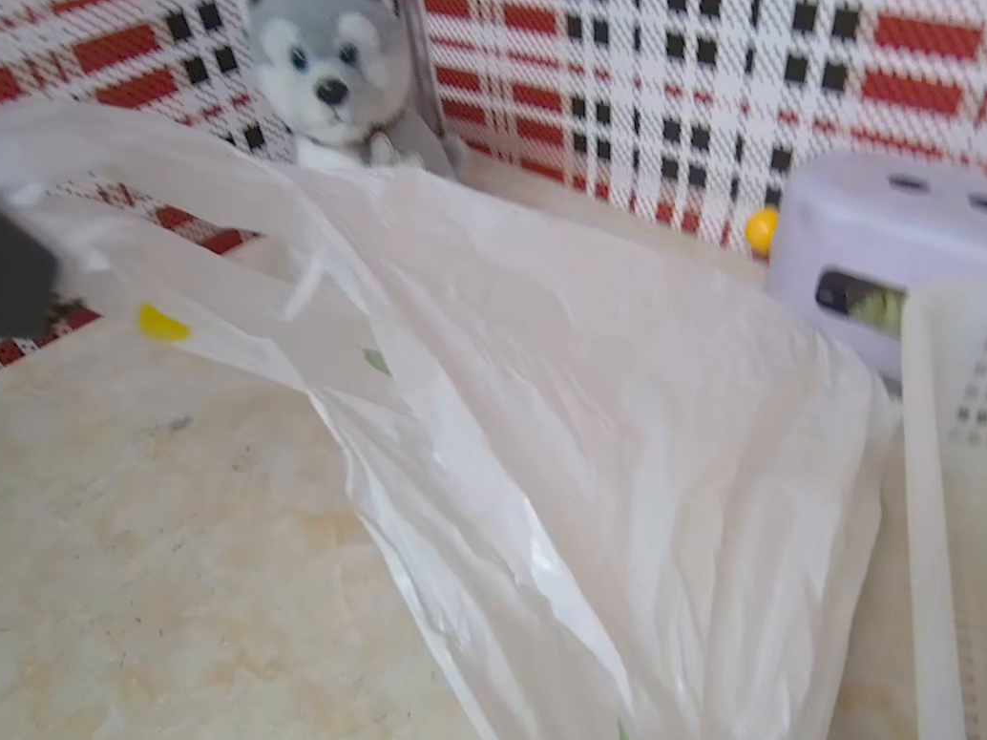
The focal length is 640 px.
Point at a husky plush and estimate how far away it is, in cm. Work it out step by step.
Pixel: (330, 41)
Edge pixels: (265, 98), (407, 42)
Size in the image = sqrt((407 - 265)^2 + (98 - 42)^2) = 153 px
Real size ≈ 11.5 cm
Depth = focal length * real size / size in the image = 640 * 11.5 / 153 = 48.1 cm
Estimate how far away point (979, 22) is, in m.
0.412
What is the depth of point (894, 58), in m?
0.456
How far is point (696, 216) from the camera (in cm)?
64.7
